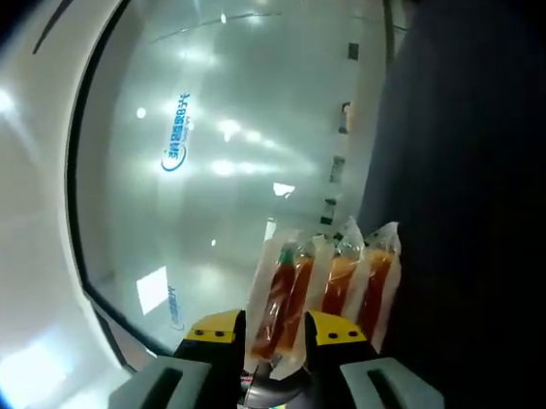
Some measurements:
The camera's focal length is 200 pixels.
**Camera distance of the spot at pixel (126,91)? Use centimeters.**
58.5 cm from the camera.

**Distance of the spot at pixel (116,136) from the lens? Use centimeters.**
62.1 cm or so.

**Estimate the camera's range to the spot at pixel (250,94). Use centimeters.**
47.2 cm.

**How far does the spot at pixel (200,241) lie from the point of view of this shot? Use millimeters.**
About 567 mm.

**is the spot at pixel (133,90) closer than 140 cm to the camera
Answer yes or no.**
Yes.

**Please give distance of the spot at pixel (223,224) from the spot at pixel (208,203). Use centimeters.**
Estimated: 7.1 cm.

